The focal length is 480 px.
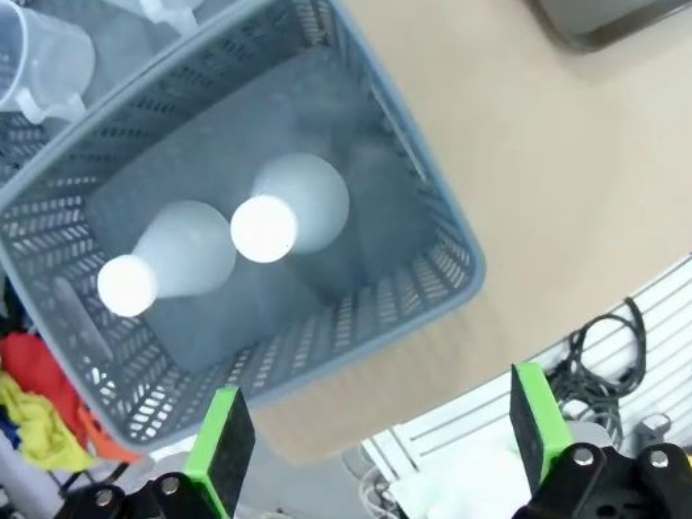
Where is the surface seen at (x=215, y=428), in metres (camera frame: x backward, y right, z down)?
(-0.119, -0.035, 0.045)

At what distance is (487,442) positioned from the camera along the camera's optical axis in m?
0.60

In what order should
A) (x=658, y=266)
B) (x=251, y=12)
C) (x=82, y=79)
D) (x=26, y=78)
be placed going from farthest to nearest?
1. (x=658, y=266)
2. (x=82, y=79)
3. (x=26, y=78)
4. (x=251, y=12)

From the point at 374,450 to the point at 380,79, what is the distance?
0.51m

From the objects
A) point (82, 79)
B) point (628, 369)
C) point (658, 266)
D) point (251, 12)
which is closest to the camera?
point (251, 12)

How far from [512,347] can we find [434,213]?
0.16 m

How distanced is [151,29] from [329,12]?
19.9 centimetres

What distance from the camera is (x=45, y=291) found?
1.078 feet

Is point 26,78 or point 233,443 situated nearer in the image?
point 233,443

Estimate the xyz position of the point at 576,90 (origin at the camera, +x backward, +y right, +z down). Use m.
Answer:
(-0.372, 0.206, -0.150)

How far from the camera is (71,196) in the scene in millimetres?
381

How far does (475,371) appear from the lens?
1.428 feet

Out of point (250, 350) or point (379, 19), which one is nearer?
point (379, 19)

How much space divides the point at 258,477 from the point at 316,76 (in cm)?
148.5

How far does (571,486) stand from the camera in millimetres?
75

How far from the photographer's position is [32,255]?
330 mm

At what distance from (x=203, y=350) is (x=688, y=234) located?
0.50 meters

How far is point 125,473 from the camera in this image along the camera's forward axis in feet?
4.96

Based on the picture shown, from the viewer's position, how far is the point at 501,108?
38.1cm

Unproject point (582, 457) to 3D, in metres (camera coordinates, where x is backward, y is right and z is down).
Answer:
(-0.081, 0.047, 0.039)

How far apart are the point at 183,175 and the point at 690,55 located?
1.650ft

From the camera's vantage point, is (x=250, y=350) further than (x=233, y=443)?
Yes

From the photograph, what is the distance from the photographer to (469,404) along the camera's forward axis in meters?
0.59
